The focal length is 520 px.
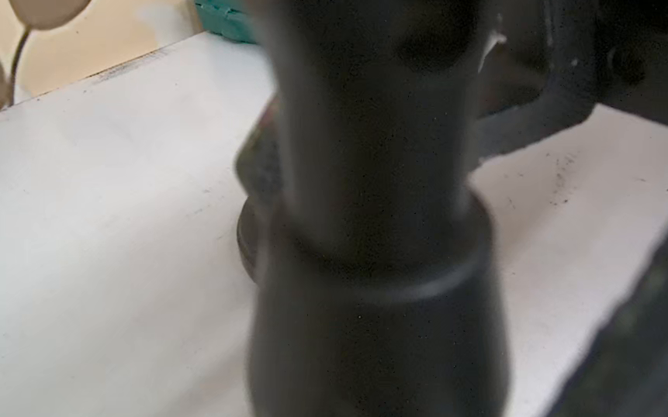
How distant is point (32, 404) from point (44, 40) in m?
0.358

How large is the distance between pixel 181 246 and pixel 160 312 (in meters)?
0.045

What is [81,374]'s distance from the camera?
0.763ft

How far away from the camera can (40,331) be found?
0.256m

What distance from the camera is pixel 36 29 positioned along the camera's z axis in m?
0.476

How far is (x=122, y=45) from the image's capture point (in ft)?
1.735

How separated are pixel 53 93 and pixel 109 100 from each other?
61 millimetres

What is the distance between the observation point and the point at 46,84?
49.3 centimetres

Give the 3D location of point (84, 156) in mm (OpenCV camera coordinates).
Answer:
(-172, -33, 380)

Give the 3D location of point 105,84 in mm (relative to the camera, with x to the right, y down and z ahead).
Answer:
(-194, -99, 472)

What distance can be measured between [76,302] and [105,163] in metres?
0.128

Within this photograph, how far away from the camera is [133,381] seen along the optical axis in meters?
0.226

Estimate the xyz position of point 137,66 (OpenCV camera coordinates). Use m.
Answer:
(-0.176, -0.121, 0.498)

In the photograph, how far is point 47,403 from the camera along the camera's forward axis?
0.223 m

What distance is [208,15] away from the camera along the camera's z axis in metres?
0.522

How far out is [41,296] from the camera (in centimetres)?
27.3
